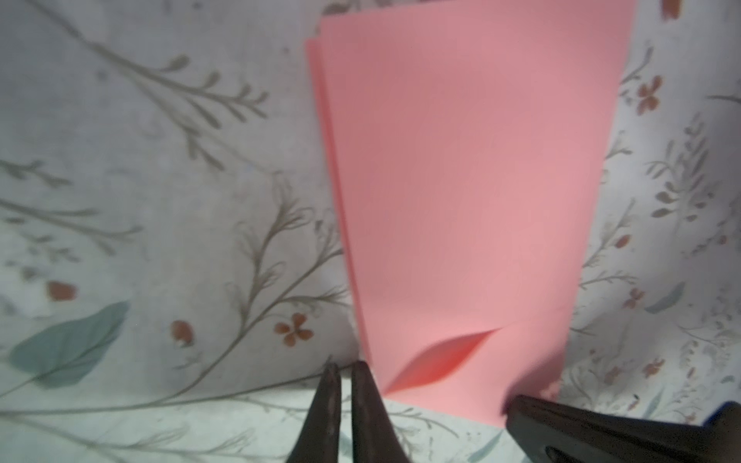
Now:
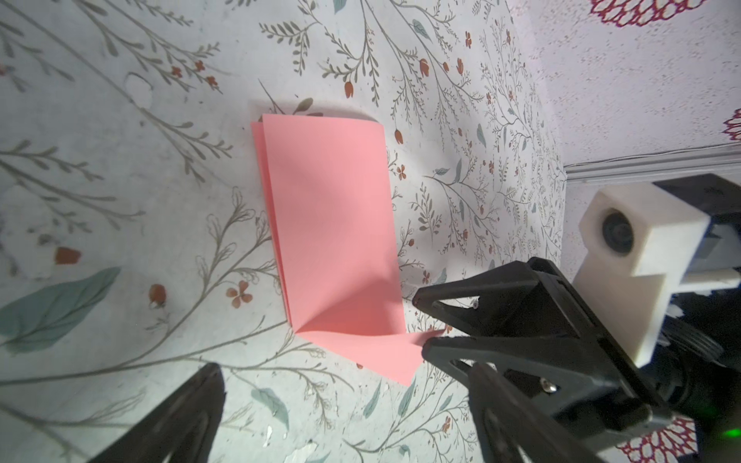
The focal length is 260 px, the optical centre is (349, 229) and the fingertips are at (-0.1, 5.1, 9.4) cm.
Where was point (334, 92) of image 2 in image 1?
out of view
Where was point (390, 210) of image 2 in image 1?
[593, 183]
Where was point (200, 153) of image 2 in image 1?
[209, 118]
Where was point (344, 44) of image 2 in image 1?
out of view
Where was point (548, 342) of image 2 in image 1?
out of view
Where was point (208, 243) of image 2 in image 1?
[242, 265]
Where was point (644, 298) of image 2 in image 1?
out of view
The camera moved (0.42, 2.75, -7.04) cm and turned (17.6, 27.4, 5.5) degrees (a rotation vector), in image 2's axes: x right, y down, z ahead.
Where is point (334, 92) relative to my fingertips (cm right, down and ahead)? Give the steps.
In image 1: out of view, so can't triangulate
Estimated depth ≈ 16.4 cm
Right of the camera ≈ -0.9 cm
Down from the camera ≈ -8.1 cm
Offset = (right, down, depth) - fingertips = (-0.9, -8.1, 16.4) - (-0.1, 5.1, 9.4) = (-0.8, -13.2, 7.0) cm
Would closing now pinch that exact spot? no
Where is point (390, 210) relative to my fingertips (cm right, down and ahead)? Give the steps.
In image 1: (593, 183)
Lens distortion: small
With the camera's turn undone = (593, 183) rotated by (-17.6, -27.4, -5.5) degrees = (420, 254)
Shift in y = 254 - 210 = 44 px
Pixels from centre = 254 - 229 = 25 px
Depth = (focal length × move down - pixels from centre × move ahead) / shift = (260 × 2.75 - 25 × (-7.04)) / 44 = (715 - (-176)) / 44 = 891 / 44 = 20.2 cm
Right of the camera = (x - centre x) × depth / focal length = (390 - 349) × 20.2 / 260 = 3.2 cm
Down from the camera = (y - centre y) × depth / focal length = (210 - 229) × 20.2 / 260 = -1.5 cm
Offset = (right, down, depth) - fingertips = (3.2, -1.5, 20.2) - (-0.1, 5.1, 9.4) = (3.3, -6.6, 10.8) cm
Would closing now pinch that exact spot? no
